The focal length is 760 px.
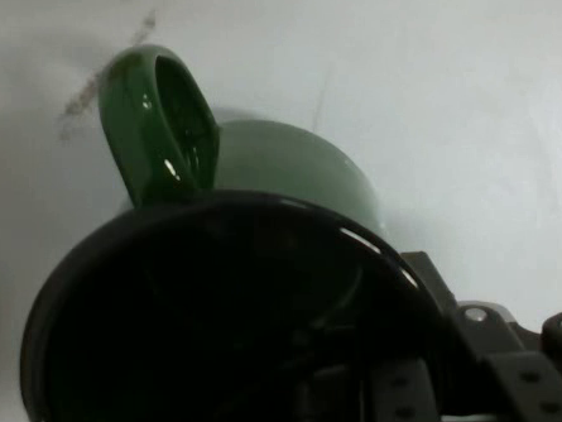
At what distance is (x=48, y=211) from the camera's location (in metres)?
0.246

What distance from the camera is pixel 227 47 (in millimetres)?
240

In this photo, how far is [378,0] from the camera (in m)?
0.238

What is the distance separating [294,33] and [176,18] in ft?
0.122

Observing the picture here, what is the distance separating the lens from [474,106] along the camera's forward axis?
0.246 meters

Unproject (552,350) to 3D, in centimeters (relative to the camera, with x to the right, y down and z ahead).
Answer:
(5.1, 2.6, 14.5)

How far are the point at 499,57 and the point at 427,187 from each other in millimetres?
47

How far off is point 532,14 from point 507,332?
0.133 metres

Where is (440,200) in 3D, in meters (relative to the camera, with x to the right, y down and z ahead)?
(0.052, -0.004, 0.251)

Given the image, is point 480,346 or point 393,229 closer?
point 480,346

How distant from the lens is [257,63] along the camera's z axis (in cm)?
24.1

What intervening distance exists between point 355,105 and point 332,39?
2.2 cm

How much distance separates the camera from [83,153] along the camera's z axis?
24.4 centimetres

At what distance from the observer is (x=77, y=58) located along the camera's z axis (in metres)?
0.239

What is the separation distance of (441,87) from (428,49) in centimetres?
1.3

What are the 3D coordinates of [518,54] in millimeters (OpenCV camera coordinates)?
(75, -49, 243)

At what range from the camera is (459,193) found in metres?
0.251

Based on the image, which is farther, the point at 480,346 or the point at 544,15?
the point at 544,15

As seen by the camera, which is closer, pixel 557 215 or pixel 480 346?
pixel 480 346

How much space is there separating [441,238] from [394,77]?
5.5cm

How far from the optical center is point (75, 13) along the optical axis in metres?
0.236
